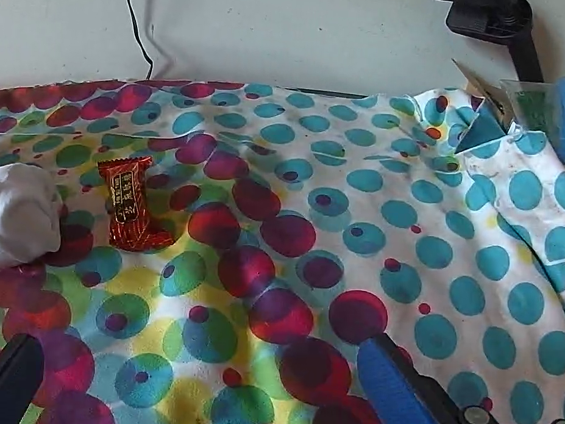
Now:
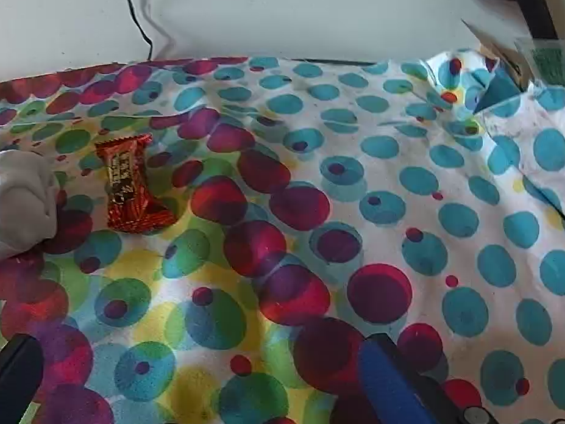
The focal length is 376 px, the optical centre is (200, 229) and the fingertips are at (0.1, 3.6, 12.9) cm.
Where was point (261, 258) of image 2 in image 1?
[252, 281]
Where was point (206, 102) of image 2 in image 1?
[204, 128]
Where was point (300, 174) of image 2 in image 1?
[290, 204]
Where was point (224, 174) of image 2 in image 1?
[220, 201]
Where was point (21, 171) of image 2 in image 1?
[30, 186]
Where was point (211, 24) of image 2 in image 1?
[211, 49]
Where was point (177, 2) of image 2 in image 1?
[179, 25]
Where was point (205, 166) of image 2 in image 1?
[202, 192]
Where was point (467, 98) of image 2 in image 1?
[450, 135]
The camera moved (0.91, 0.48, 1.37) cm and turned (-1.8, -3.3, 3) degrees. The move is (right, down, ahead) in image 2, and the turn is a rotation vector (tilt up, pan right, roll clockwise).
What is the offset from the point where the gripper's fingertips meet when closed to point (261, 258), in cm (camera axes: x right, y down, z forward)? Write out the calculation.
Match in image 1: (252, 281)
Lens distortion: small
With the camera's turn undone = (252, 281) rotated by (1.8, 3.3, -3) degrees = (276, 266)
Parallax in x = 276 − 261 = 15 px
Pixels from centre = 276 − 200 = 76 px
Depth = (focal length × move right − pixels from centre × move ahead) ÷ parallax = (376 × 0.91 − 76 × 1.37) ÷ 15 = (342.16 − 104.12) ÷ 15 = 238.04 ÷ 15 = 15.9 cm
Right of the camera = (x − centre x) × depth ÷ focal length = (261 − 200) × 15.9 ÷ 376 = 2.6 cm
Down from the camera = (y − centre y) × depth ÷ focal length = (258 − 229) × 15.9 ÷ 376 = 1.2 cm
From the fingertips = (right, down, depth) − fingertips = (2.6, 1.2, 15.9) − (0.1, 3.6, 12.9) = (2.5, -2.4, 3.0) cm
Between the fingers? no
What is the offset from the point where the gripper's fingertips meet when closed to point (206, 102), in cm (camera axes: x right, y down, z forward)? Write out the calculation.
Match in image 1: (204, 128)
Lens distortion: small
With the camera's turn undone = (204, 128) rotated by (1.8, 3.3, -3) degrees = (220, 114)
Parallax in x = 220 − 206 = 14 px
Pixels from centre = 220 − 200 = 20 px
Depth = (focal length × move right − pixels from centre × move ahead) ÷ parallax = (376 × 0.91 − 20 × 1.37) ÷ 14 = (342.16 − 27.4) ÷ 14 = 314.76 ÷ 14 = 22.5 cm
Right of the camera ≈ 0.4 cm
Down from the camera ≈ -7.9 cm
From the fingertips = (right, down, depth) − fingertips = (0.4, -7.9, 22.5) − (0.1, 3.6, 12.9) = (0.3, -11.5, 9.6) cm
Between the fingers? no
